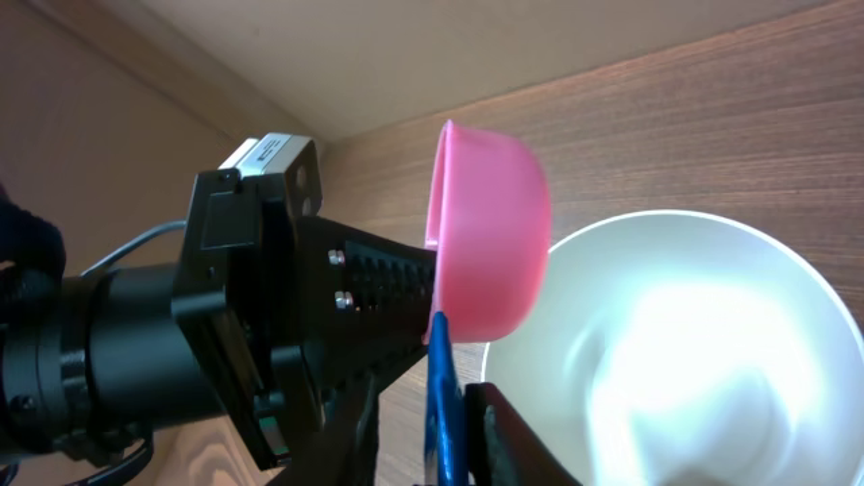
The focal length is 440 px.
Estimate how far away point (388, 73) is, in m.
0.638
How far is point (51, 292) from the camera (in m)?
0.135
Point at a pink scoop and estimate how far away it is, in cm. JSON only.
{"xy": [490, 207], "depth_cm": 12.7}
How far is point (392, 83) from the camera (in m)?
0.654
